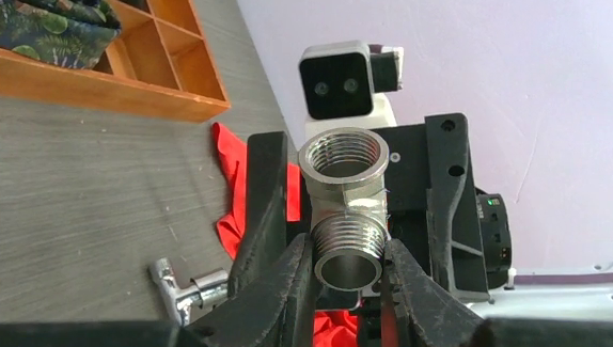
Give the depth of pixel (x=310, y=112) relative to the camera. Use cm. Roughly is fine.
29
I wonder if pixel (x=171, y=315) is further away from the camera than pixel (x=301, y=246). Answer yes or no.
yes
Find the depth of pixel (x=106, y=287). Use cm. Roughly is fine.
37
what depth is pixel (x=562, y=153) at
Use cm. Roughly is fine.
67
